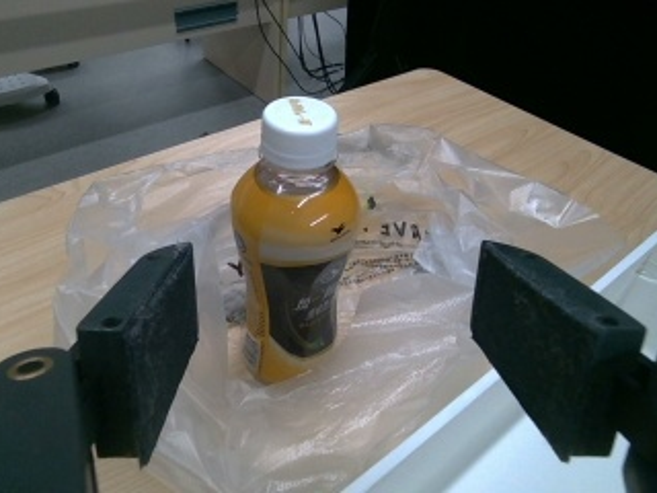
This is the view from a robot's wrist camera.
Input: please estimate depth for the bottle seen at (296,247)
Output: 182 mm, roughly.
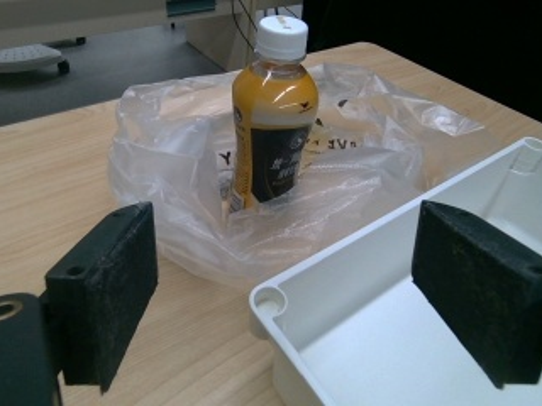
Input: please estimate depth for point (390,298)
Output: 283 mm, roughly.
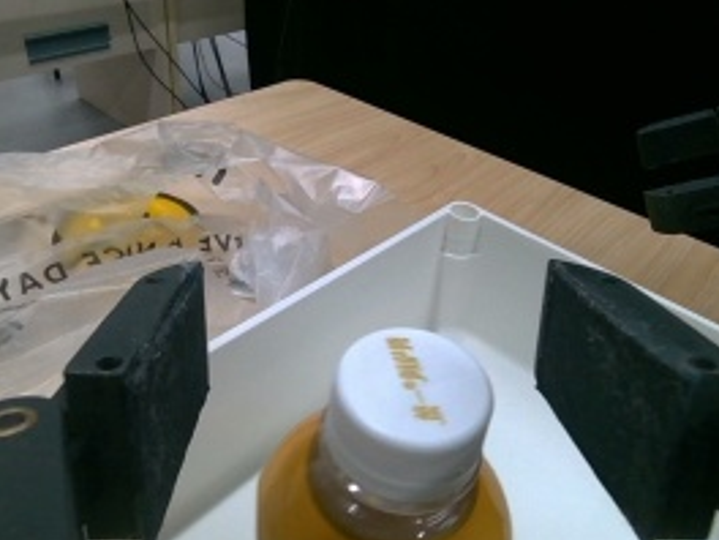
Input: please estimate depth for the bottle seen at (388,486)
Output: 104 mm, roughly.
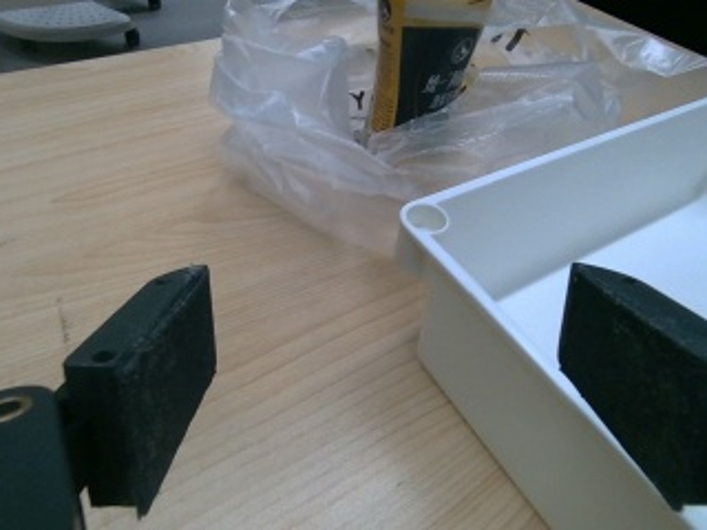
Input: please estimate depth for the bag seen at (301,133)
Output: 207 mm, roughly.
